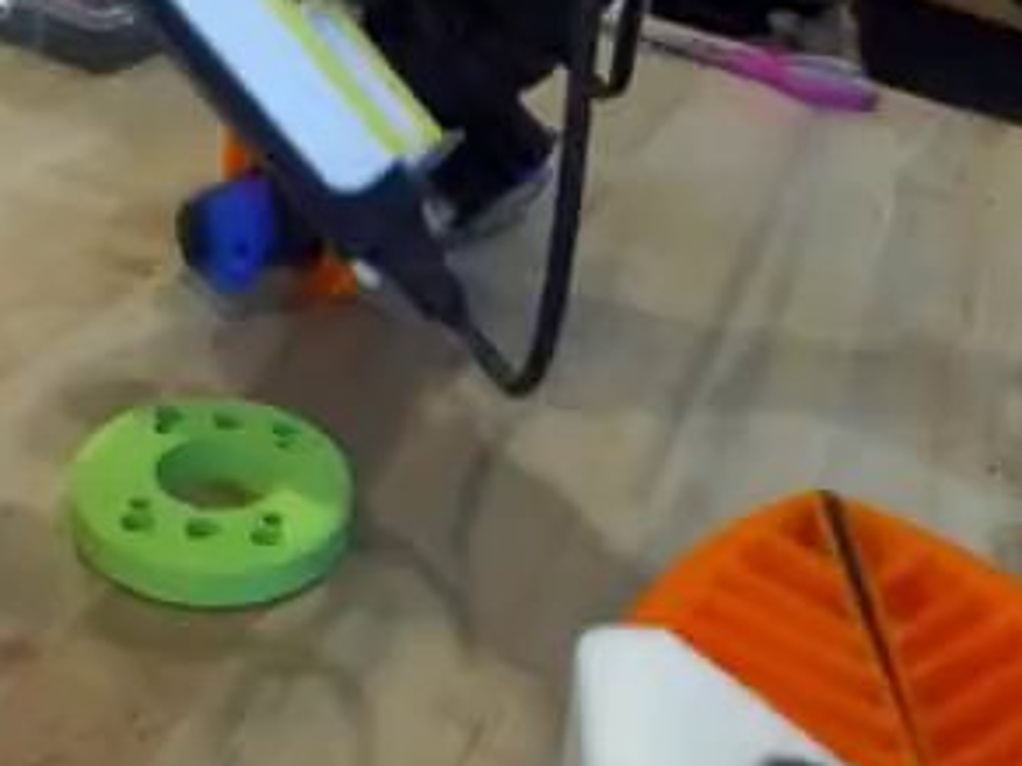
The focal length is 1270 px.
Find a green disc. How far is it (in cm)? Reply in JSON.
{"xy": [211, 480], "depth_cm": 42.5}
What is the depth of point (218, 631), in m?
0.378
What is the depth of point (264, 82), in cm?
33.8
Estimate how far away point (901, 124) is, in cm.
85.7
